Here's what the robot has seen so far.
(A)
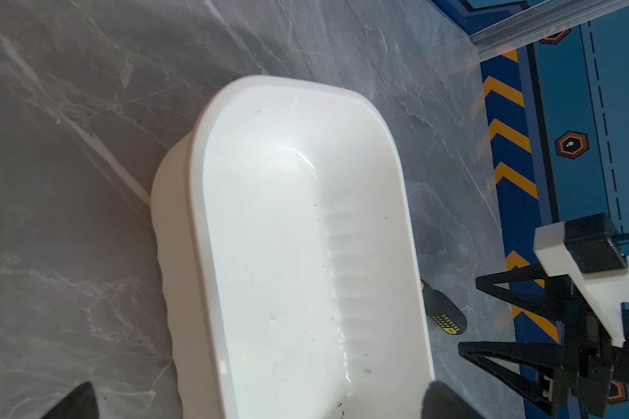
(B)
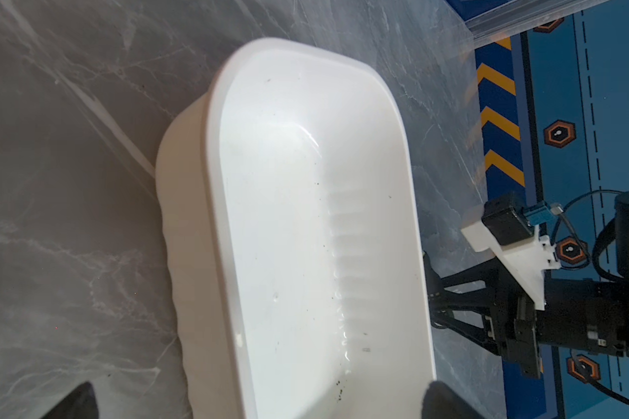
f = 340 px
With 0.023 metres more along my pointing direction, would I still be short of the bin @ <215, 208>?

yes

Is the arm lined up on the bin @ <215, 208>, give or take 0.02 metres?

no

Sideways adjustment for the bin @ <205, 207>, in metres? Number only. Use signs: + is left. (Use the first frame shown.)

0.023

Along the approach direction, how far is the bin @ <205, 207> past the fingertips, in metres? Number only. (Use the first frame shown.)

0.054

